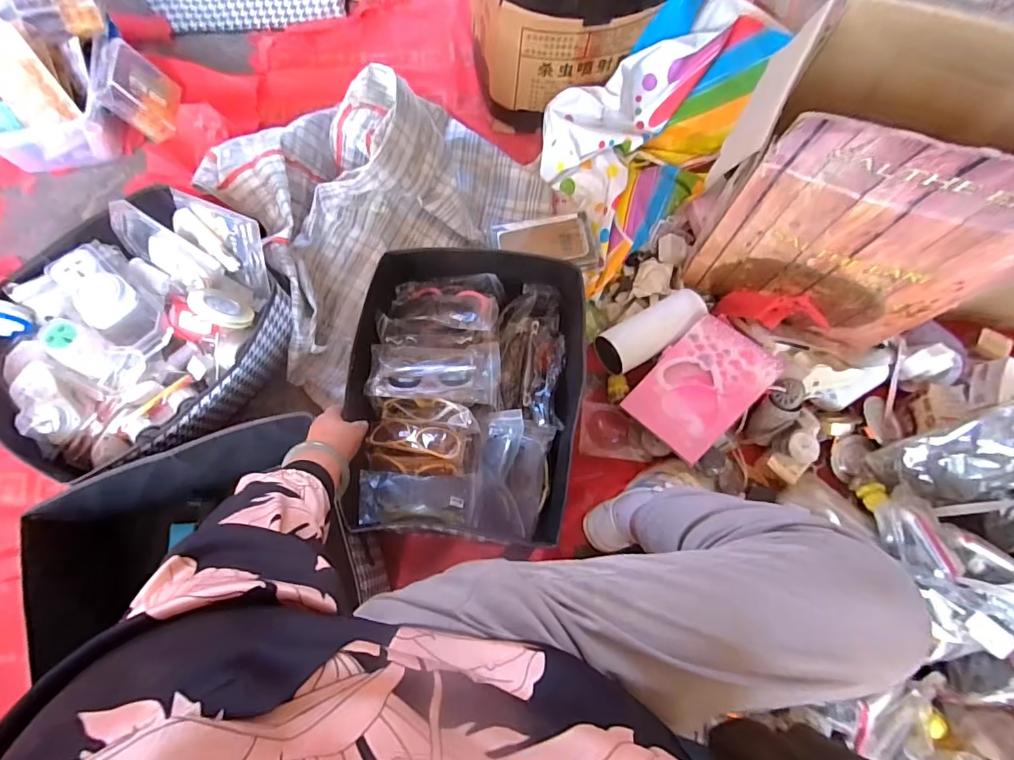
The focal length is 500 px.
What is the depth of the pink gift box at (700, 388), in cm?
78.8
